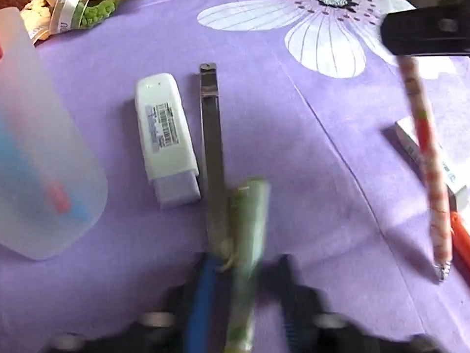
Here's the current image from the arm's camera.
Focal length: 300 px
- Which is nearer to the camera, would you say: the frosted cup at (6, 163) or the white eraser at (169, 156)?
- the frosted cup
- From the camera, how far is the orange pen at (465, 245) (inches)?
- 4.9 inches
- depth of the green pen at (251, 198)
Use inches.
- 5.2 inches
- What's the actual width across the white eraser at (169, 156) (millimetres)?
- 24 millimetres
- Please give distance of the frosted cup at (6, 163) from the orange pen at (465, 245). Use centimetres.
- 20.3 centimetres
